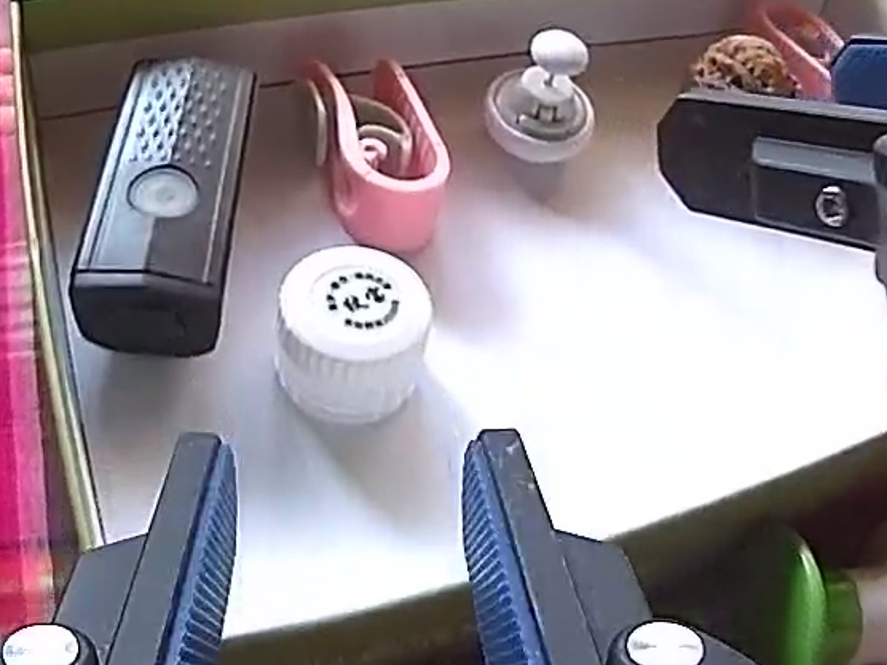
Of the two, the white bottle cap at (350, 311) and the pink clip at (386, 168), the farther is the pink clip.
